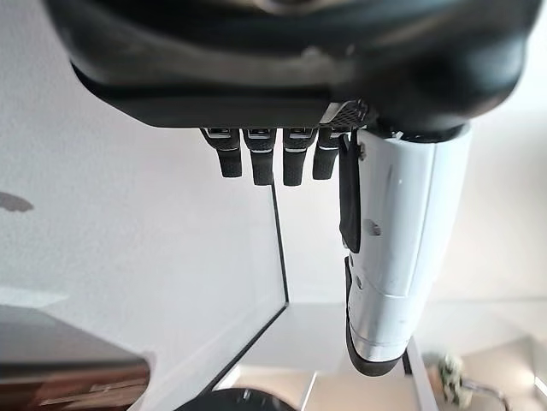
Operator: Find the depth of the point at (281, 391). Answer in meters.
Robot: Close to 0.78 meters.
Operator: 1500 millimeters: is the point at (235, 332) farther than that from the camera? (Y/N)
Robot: N
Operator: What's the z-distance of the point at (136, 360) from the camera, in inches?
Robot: Close to 15 inches.
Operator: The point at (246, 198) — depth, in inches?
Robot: The point at (246, 198) sits about 51 inches away.
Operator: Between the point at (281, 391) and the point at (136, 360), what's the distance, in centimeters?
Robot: I get 56 centimeters.
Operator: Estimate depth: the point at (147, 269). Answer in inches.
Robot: The depth is 30 inches.
